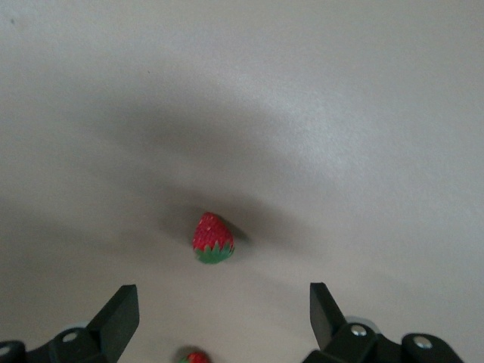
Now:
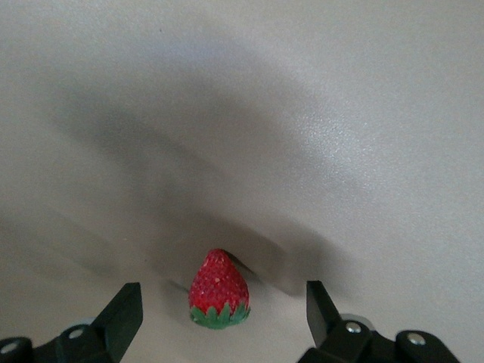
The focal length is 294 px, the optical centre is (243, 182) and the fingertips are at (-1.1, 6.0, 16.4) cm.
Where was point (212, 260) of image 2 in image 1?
[205, 218]
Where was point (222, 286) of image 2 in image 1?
[212, 231]
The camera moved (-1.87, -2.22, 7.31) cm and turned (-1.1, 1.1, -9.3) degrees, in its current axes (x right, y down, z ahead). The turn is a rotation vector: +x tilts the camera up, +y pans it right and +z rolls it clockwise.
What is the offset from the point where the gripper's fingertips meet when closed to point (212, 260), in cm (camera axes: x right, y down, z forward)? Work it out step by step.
Same point in image 1: (205, 218)
Lens distortion: small
Without the rotation = (205, 218) rotated by (1.1, -1.1, 9.3) degrees = (194, 205)
Shift in y = 205 - 260 = -55 px
Pixels from centre = 205 - 182 = 23 px
Depth = (focal length * move down - pixels from centre * move ahead) / shift = (294 * (-2.22) - 23 * 7.31) / (-55) = (-652.68 - 168.13) / (-55) = -820.81 / (-55) = 14.9 cm
Right of the camera = (x - centre x) * depth / focal length = (212 - 243) * 14.9 / 294 = -1.6 cm
Down from the camera = (y - centre y) * depth / focal length = (260 - 182) * 14.9 / 294 = 4.0 cm
From the fingertips = (right, down, depth) - fingertips = (-1.6, 4.0, 14.9) - (-1.1, 6.0, 16.4) = (-0.5, -2.0, -1.5) cm
Is that point where the fingertips would close? no
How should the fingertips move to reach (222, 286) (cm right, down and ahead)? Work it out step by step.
Same point in image 1: (212, 231)
Lens distortion: small
Without the rotation = (212, 231) rotated by (1.1, -1.1, 9.3) degrees = (199, 219)
Shift in y = 219 - 286 = -67 px
Pixels from centre = 219 - 182 = 37 px
Depth = (focal length * move down - pixels from centre * move ahead) / shift = (294 * (-2.22) - 37 * 7.31) / (-67) = (-652.68 - 270.47) / (-67) = -923.15 / (-67) = 13.8 cm
Right of the camera = (x - centre x) * depth / focal length = (222 - 243) * 13.8 / 294 = -1.0 cm
Down from the camera = (y - centre y) * depth / focal length = (286 - 182) * 13.8 / 294 = 4.9 cm
From the fingertips = (right, down, depth) - fingertips = (-1.0, 4.9, 13.8) - (-1.1, 6.0, 16.4) = (0.1, -1.1, -2.6) cm
Is that point where the fingertips would close? maybe
